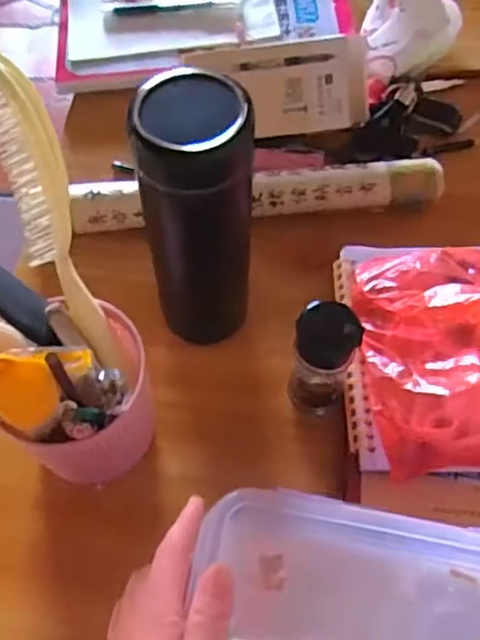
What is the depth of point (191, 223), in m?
0.40
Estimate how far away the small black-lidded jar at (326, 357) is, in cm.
44.2
